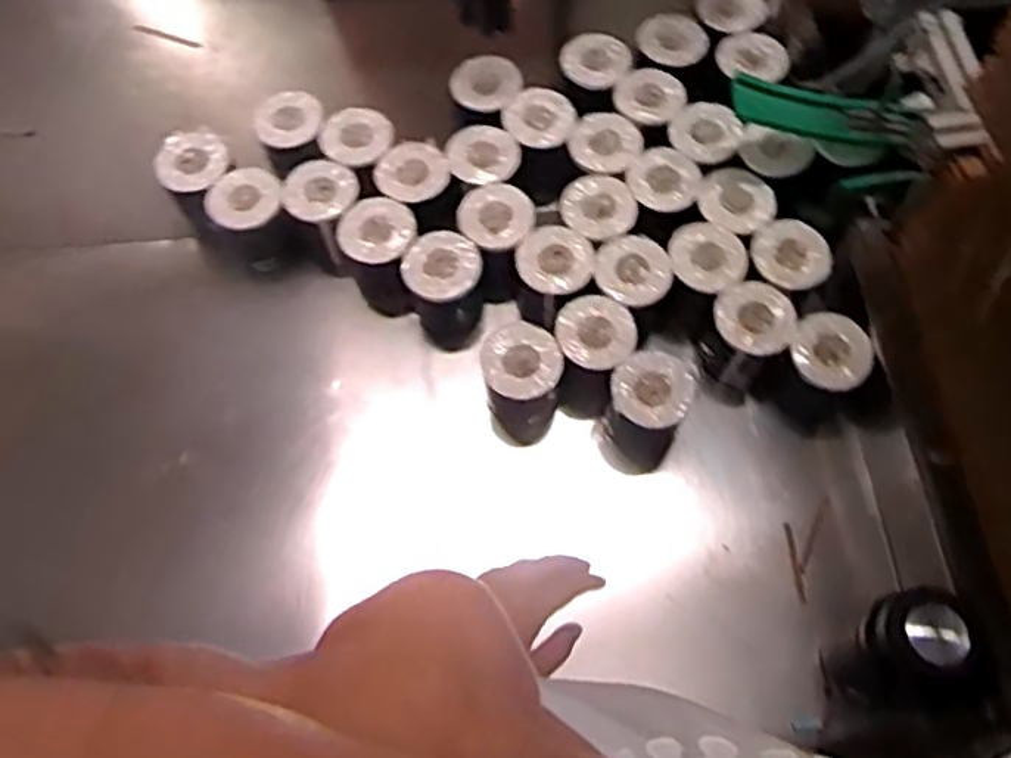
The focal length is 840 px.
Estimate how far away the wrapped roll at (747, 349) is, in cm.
110.2
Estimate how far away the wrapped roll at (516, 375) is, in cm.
107.3
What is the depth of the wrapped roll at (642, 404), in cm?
107.4
